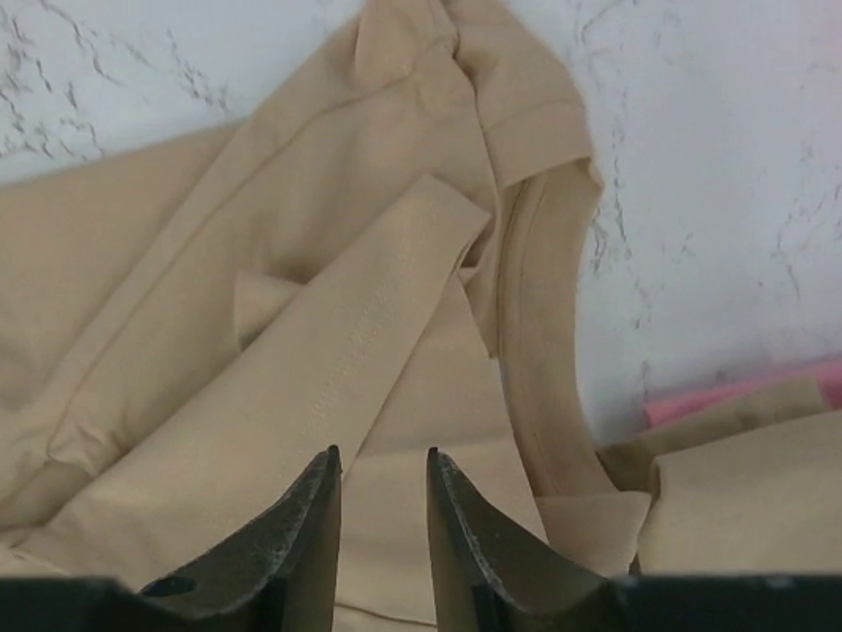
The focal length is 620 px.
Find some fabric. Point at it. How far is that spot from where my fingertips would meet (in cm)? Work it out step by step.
Where the fingertips would meet: at (382, 466), depth ≈ 14.9 cm
Fabric: at (795, 398), depth ≈ 22.6 cm
Ahead = object depth - fingertip depth = 22.6 - 14.9 = 7.7 cm
Right of the fingertips ≈ 15.1 cm
Down from the fingertips ≈ -1.4 cm
Total distance = √(ahead² + right² + down²) = √(7.7² + 15.1² + (-1.4)²) = 17.0 cm
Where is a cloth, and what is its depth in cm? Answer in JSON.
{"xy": [131, 338], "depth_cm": 24.5}
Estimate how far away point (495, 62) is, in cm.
22.0
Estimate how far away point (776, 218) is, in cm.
24.8
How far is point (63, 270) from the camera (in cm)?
25.0
